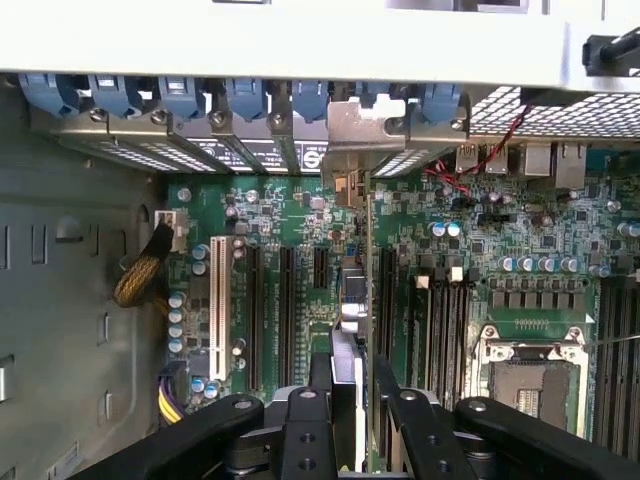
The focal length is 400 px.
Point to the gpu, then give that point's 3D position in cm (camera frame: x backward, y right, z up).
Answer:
[347,345], at (-14.3, 1.0, -3.7)

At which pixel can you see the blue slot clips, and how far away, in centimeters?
(244, 97), 11.9 centimeters

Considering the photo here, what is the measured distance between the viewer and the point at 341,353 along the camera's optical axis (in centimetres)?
13.8

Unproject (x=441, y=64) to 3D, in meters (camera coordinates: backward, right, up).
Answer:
(-0.092, 0.029, 0.042)

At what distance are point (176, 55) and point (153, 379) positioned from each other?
20.7cm

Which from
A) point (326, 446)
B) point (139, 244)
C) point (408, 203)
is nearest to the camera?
point (326, 446)

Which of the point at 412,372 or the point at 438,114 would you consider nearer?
the point at 438,114

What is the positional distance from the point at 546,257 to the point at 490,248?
3.5cm

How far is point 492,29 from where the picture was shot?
9.2 cm

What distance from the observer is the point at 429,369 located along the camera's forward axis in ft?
0.81

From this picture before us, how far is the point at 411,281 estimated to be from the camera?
24.7cm

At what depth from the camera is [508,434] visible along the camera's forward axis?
8.9 centimetres

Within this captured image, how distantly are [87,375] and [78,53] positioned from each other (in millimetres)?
140

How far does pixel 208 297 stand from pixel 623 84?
0.22 metres

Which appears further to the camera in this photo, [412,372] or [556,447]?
[412,372]

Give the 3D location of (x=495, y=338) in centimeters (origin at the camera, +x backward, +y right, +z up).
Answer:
(-25.0, 11.3, -6.0)

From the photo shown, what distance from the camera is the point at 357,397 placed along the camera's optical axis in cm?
12.2

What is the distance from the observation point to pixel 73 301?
0.16 metres

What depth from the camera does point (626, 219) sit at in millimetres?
249
